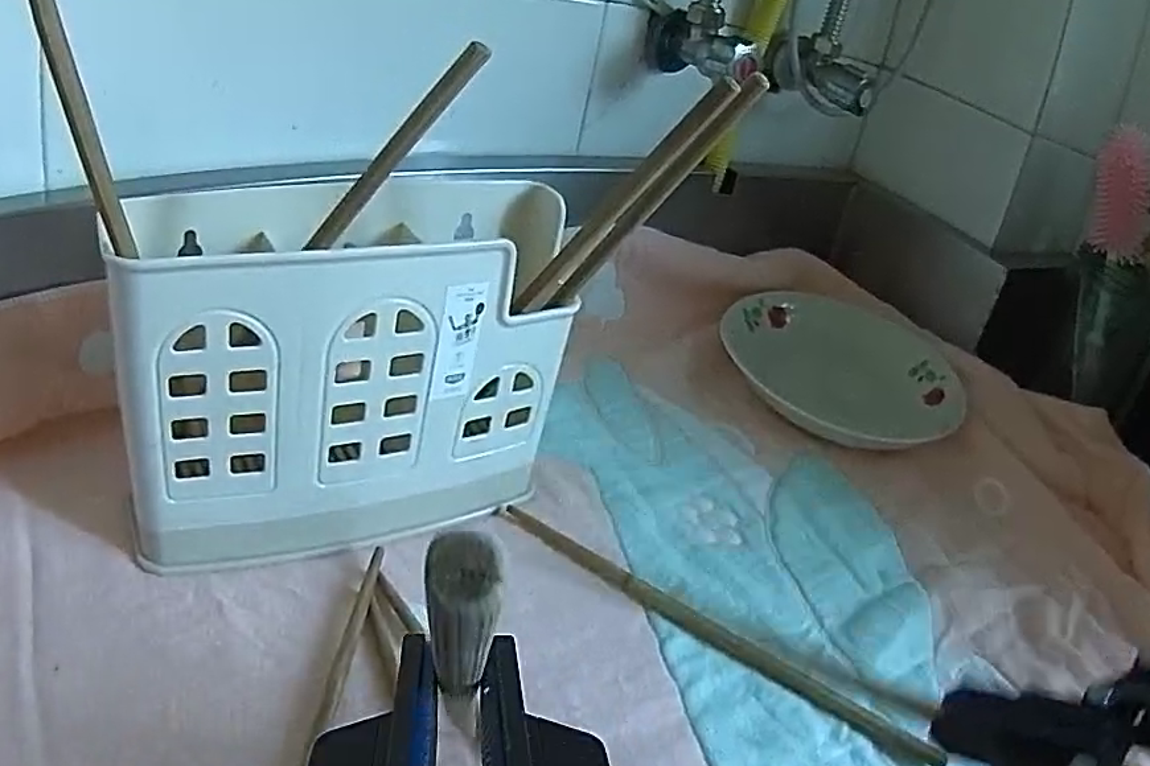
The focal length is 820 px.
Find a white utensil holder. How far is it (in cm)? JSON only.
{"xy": [308, 403], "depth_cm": 30.0}
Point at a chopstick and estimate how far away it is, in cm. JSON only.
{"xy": [469, 62], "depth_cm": 22.5}
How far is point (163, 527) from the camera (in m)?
0.312
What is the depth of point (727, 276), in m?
0.560
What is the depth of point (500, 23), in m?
0.422
